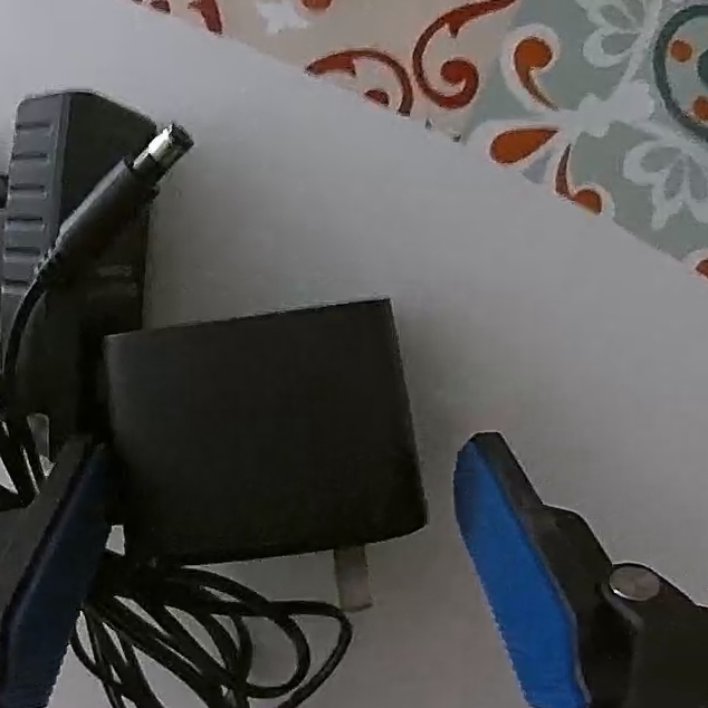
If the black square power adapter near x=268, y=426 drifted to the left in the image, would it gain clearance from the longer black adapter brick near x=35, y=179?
no
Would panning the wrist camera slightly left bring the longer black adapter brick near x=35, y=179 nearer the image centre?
yes
